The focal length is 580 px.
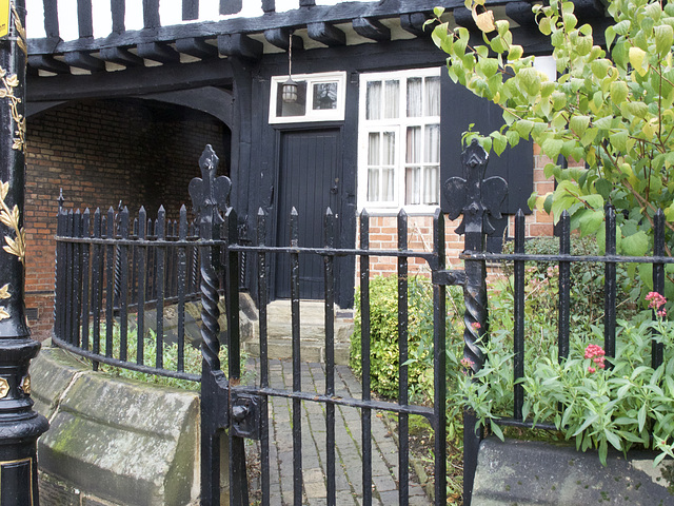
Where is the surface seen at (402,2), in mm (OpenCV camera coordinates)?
(696, -2644, 6098)

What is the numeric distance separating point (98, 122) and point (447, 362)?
982 cm

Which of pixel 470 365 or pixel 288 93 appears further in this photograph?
pixel 288 93

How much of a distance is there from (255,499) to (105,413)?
928 millimetres

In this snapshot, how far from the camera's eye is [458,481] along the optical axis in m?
3.08

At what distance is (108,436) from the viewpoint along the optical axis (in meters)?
2.60

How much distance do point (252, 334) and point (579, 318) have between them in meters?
4.96

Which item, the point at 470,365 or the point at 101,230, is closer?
the point at 470,365

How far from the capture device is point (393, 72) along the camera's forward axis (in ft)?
22.6

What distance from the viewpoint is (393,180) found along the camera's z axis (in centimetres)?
698

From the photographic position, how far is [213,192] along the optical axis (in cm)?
257

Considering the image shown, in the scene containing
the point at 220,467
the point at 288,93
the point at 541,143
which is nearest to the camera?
the point at 541,143

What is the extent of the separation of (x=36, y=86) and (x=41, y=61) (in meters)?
0.97

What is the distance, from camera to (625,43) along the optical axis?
2.10m

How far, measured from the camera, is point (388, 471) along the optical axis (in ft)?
11.2

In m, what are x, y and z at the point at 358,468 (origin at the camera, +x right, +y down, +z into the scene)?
(0.13, 1.29, 3.46)

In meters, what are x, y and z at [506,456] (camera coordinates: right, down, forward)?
(0.56, 0.68, 1.92)

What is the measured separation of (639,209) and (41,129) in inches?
385

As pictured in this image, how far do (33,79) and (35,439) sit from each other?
26.5ft

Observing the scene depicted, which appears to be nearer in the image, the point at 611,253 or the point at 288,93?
the point at 611,253

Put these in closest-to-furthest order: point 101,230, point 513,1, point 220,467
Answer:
1. point 220,467
2. point 101,230
3. point 513,1

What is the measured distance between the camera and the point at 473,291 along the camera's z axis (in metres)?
2.06

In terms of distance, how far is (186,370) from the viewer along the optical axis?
11.0 feet
